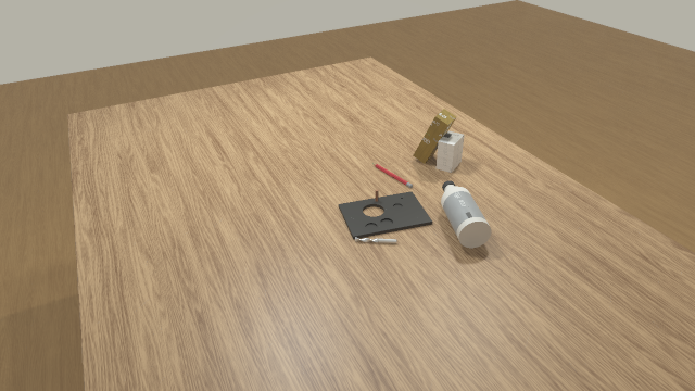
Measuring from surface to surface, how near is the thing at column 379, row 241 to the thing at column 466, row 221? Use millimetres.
122mm

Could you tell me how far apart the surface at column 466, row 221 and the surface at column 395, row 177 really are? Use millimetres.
299mm

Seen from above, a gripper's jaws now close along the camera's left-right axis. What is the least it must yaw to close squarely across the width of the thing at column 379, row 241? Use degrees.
83°

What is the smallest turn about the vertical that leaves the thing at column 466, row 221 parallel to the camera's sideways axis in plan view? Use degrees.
83°

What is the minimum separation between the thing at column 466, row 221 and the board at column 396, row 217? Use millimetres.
33mm

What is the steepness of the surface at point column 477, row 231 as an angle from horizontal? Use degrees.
90°

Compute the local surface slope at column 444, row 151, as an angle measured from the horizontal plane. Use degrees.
90°

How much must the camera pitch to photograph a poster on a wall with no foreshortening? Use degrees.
34°

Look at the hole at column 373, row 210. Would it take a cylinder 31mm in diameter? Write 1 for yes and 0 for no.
1

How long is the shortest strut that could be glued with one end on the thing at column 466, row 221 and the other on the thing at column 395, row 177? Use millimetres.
85mm

